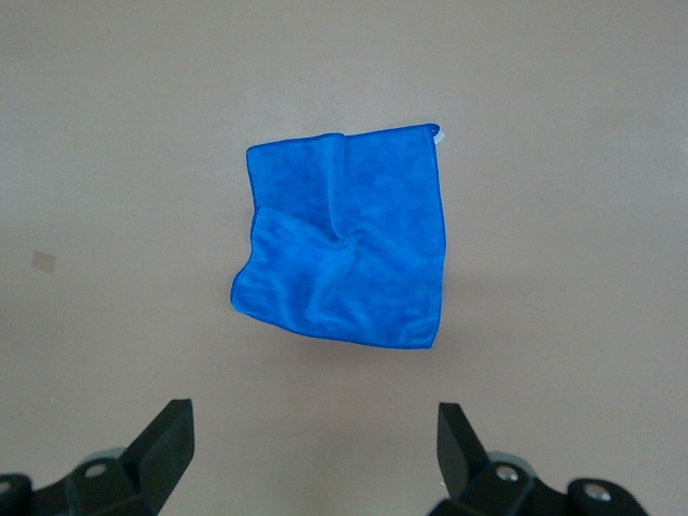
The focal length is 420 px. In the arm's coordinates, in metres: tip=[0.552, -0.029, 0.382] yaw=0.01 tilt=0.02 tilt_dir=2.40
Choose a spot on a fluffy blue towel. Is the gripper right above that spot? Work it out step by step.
Fluffy blue towel: pixel (345, 266)
Spot straight below the gripper: (339, 275)
Offset right in the image ≈ 0.008 m
Offset up in the image ≈ 0.012 m
Image right, in the arm's axes = (cos(yaw), sin(yaw)) = (cos(0.01), sin(0.01)) = (1.000, 0.010)
Image up, in the arm's axes = (-sin(yaw), cos(yaw)) = (-0.010, 1.000)
Move = offset right × image right + offset up × image up = 0.008 × (1.000, 0.010) + 0.012 × (-0.010, 1.000) = (0.008, 0.012) m
Target = tip + move = (0.552, -0.029) + (0.008, 0.012) = (0.560, -0.017) m
Distance to move = √(0.008² + 0.012²) = 0.014 m
Lined up (within 0.02 m)? 0.014 < 0.02, so yes
